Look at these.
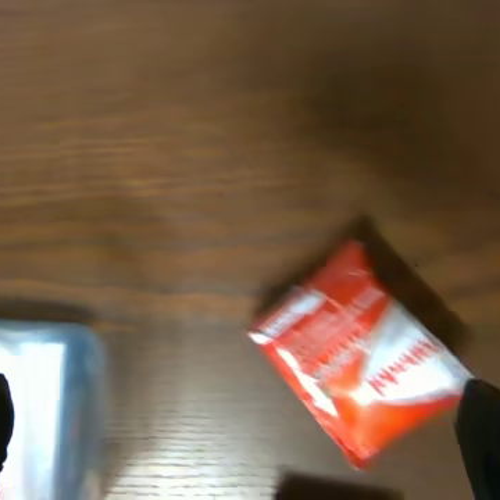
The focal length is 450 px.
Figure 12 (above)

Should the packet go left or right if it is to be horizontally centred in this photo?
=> left
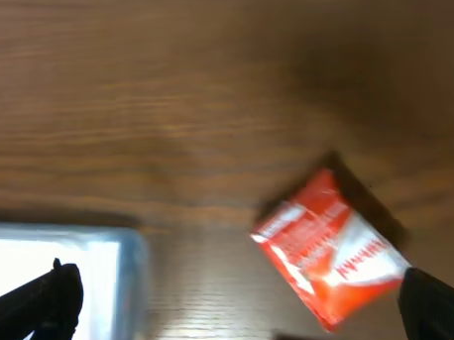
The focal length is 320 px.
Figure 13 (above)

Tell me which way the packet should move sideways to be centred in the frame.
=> left
